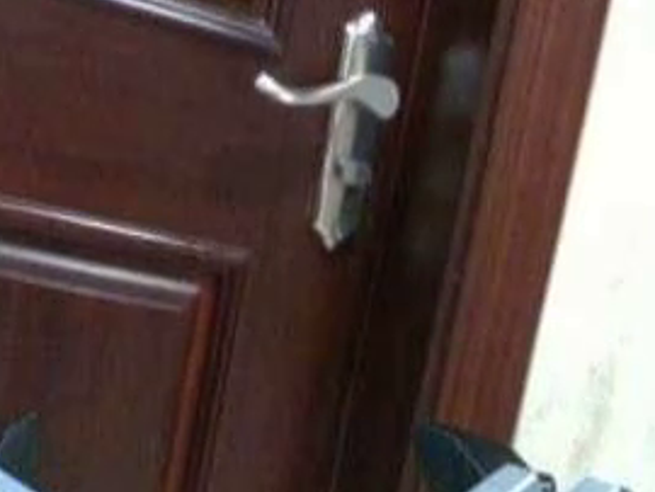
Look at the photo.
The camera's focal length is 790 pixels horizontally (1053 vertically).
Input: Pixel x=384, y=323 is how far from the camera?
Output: ~66 cm
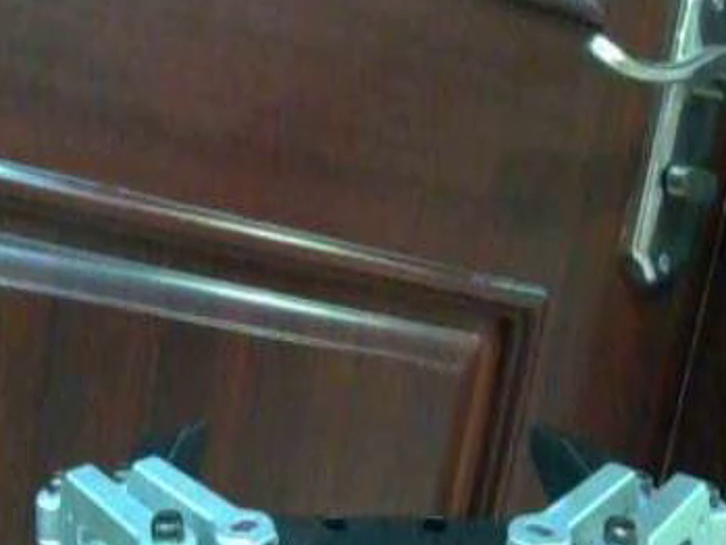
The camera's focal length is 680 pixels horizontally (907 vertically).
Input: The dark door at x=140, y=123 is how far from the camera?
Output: ~33 cm
